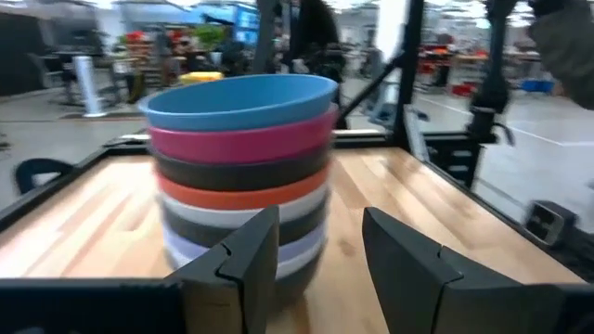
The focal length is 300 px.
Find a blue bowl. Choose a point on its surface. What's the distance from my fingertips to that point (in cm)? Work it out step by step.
Where the fingertips would meet: pixel (326, 222), depth ≈ 11.0 cm
Blue bowl: pixel (246, 102), depth ≈ 30.9 cm
Ahead = object depth - fingertip depth = 30.9 - 11.0 = 19.9 cm
Right of the fingertips ≈ -6.4 cm
Down from the fingertips ≈ -8.8 cm
Total distance = sqrt(ahead^2 + right^2 + down^2) = sqrt(19.9^2 + (-6.4)^2 + (-8.8)^2) = 22.7 cm
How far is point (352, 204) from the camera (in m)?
0.50
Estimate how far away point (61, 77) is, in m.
4.76
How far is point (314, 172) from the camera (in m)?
0.21
